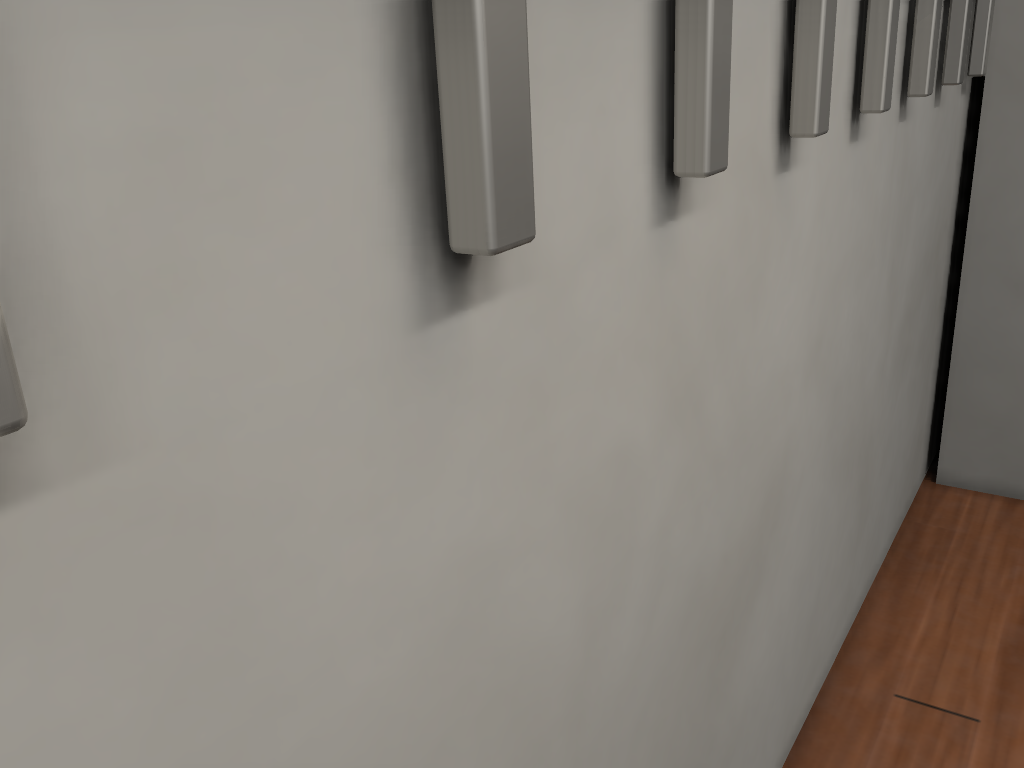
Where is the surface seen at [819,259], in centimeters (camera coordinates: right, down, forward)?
(38.4, -15.5, 114.7)

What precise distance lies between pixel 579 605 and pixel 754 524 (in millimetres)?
438

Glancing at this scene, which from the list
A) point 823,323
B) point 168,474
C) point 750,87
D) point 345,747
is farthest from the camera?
point 823,323

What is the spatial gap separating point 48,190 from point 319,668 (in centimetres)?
26.5

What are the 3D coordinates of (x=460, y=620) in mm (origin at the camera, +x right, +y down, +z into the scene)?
(-32, 146, 568)

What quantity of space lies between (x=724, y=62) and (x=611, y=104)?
11.6 cm

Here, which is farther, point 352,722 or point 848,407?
point 848,407

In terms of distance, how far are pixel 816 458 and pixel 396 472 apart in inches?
36.99

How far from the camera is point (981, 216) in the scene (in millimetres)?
2007

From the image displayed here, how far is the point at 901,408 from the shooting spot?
1.836m

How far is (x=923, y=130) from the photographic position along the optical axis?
1596 mm

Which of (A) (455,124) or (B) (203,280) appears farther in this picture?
(A) (455,124)

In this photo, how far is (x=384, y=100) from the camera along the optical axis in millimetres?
441

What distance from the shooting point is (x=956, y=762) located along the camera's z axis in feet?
4.574

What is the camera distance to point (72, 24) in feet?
1.009

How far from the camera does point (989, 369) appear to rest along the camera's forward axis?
2.097 metres

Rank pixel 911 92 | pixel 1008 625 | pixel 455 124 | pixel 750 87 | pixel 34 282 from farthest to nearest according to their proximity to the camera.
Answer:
pixel 1008 625 > pixel 911 92 > pixel 750 87 > pixel 455 124 > pixel 34 282

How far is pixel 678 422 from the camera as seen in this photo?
82.7 cm

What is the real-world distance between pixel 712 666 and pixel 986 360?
4.661 ft

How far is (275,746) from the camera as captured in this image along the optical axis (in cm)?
44.4

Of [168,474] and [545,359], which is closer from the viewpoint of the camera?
[168,474]

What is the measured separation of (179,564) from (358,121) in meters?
0.213

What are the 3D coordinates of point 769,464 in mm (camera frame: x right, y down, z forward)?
(307, 96, 1095)
